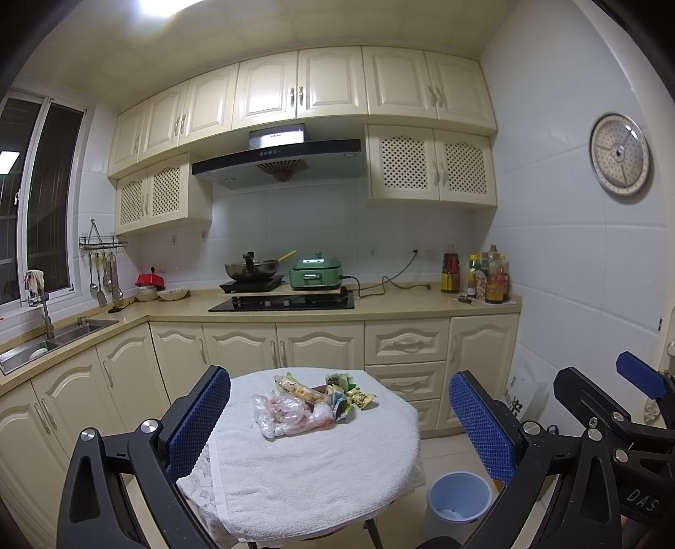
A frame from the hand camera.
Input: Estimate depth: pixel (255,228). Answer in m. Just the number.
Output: 1.70
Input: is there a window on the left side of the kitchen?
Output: yes
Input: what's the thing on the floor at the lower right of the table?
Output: a light blue bin
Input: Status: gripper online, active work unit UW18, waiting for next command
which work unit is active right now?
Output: UW18
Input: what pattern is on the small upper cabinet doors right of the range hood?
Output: diamond lattice
